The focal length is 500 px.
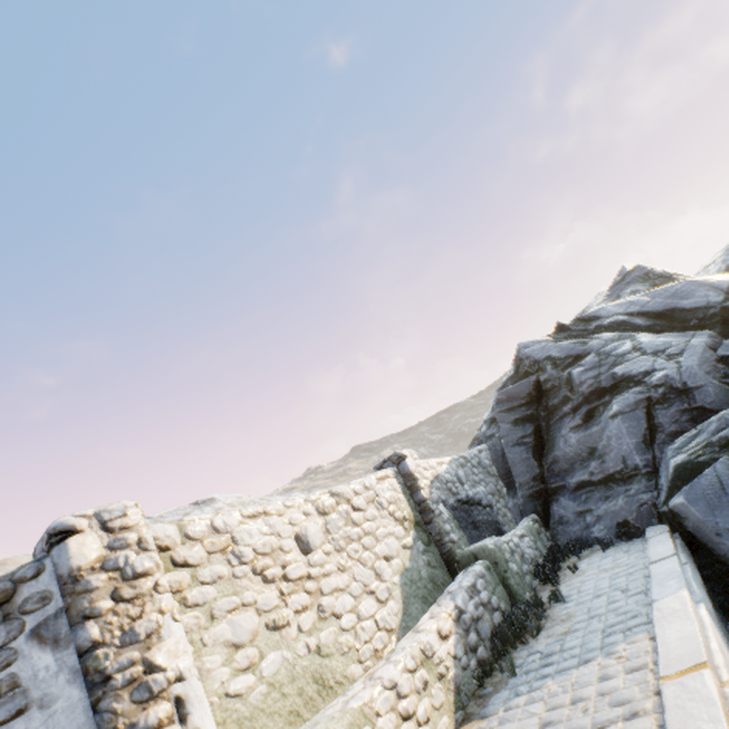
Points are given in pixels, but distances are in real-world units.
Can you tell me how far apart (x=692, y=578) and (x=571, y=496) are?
508 cm

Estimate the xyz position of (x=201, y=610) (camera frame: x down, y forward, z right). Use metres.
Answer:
(2.21, 4.36, -1.45)

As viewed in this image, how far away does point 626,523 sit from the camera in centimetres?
877

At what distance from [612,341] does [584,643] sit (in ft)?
23.2

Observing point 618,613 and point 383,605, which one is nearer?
point 618,613

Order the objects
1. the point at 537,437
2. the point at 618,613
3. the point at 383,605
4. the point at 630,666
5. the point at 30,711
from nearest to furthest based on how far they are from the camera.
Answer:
the point at 30,711 < the point at 630,666 < the point at 618,613 < the point at 383,605 < the point at 537,437

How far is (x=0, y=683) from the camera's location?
3421 mm

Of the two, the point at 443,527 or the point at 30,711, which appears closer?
the point at 30,711

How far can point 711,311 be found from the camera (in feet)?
32.2

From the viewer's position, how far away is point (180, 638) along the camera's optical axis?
3837 millimetres

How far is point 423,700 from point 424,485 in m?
4.44

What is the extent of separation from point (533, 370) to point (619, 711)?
909cm

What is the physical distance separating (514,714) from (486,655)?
5.31 feet

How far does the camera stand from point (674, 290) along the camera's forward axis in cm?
1113

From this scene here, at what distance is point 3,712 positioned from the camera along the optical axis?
336 centimetres

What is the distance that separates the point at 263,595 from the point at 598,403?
7604mm

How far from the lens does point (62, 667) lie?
137 inches

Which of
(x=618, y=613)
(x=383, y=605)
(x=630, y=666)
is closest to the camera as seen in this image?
(x=630, y=666)

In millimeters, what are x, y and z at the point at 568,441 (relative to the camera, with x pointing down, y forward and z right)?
(1703, 10521, 4396)

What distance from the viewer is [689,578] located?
223 inches

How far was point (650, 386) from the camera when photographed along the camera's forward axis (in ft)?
28.9

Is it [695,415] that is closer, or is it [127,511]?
[127,511]

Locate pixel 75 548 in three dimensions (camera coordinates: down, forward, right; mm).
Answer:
(1409, 3733, -2189)
